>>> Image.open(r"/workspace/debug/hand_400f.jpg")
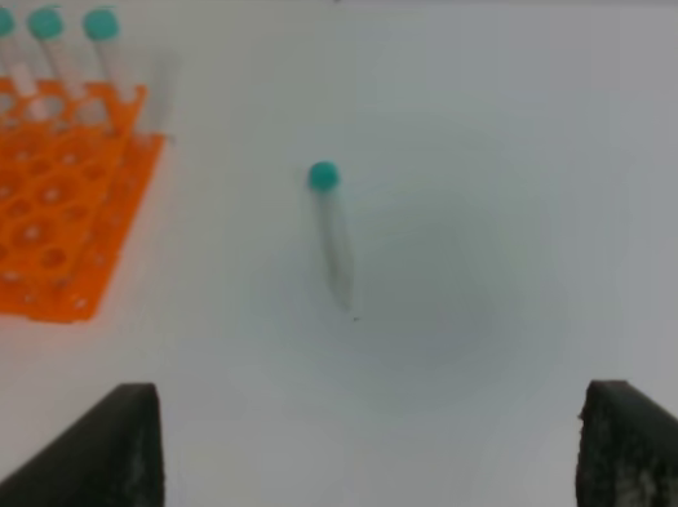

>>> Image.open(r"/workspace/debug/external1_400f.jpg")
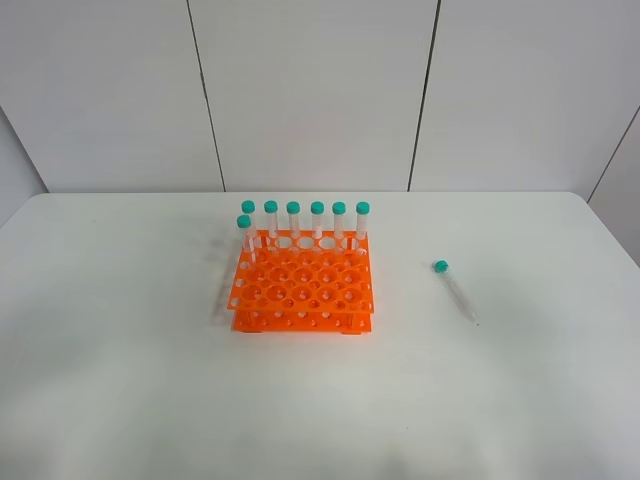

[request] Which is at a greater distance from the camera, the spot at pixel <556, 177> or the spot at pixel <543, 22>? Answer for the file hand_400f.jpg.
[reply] spot at pixel <543, 22>
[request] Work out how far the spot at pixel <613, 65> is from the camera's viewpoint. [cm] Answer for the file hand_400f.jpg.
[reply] 61.9
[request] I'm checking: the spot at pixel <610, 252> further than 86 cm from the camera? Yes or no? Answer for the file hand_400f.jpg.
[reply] No.
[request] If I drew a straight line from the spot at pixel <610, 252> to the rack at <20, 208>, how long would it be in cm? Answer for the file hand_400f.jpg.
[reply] 37.0
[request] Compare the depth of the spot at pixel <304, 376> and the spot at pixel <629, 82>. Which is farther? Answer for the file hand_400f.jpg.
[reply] spot at pixel <629, 82>
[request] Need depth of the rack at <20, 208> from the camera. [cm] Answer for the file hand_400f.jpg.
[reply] 49.2
